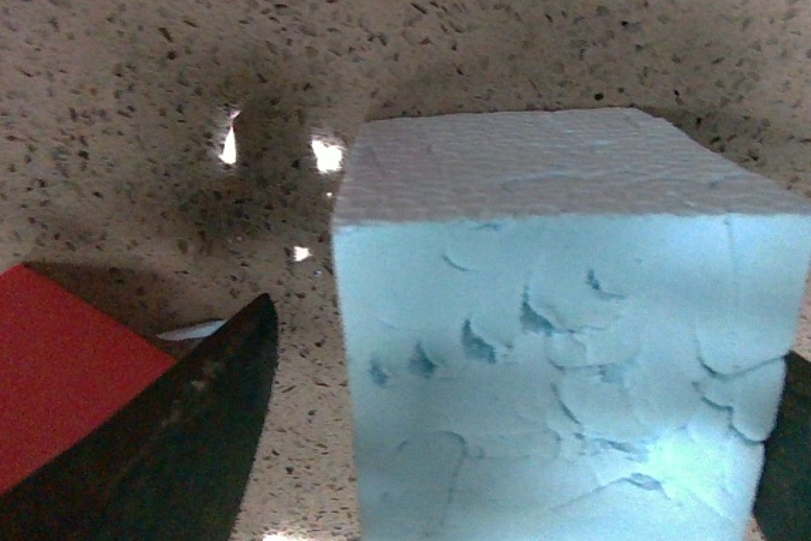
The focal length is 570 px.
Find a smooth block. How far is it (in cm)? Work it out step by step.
Location: (571, 284)
Edges: (345, 327), (794, 327)
Span in pixels = 794 - 345 = 449 px
Real span ≈ 5.8 cm
Depth = focal length × real span / span in pixels = 570 × 5.8 / 449 = 7.4 cm
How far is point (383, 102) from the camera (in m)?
0.119
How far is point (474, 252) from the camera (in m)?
0.066
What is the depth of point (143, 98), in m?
0.116
